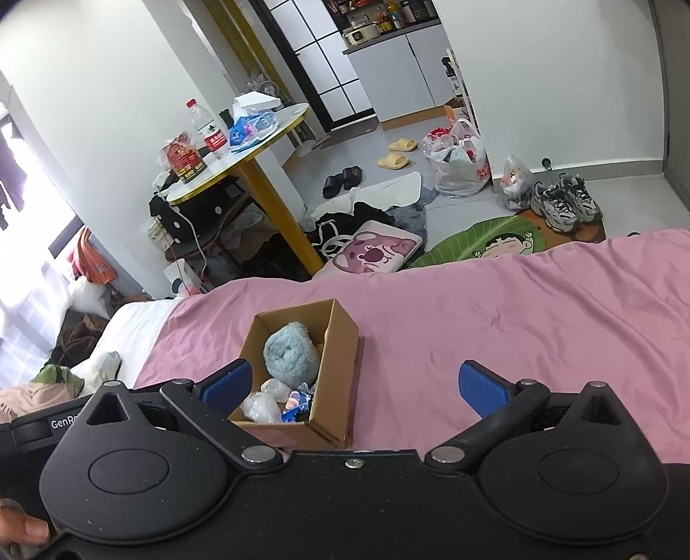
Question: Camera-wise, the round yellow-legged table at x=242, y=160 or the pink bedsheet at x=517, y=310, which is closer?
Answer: The pink bedsheet.

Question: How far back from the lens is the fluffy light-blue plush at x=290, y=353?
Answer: 43.7 cm.

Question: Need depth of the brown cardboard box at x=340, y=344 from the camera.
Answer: 41.8 cm.

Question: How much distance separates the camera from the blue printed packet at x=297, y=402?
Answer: 41.7 cm.

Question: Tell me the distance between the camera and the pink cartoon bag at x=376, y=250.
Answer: 120.4 cm.

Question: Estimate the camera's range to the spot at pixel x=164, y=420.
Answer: 7.5 cm.

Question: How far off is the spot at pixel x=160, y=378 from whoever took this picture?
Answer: 65.0 cm.

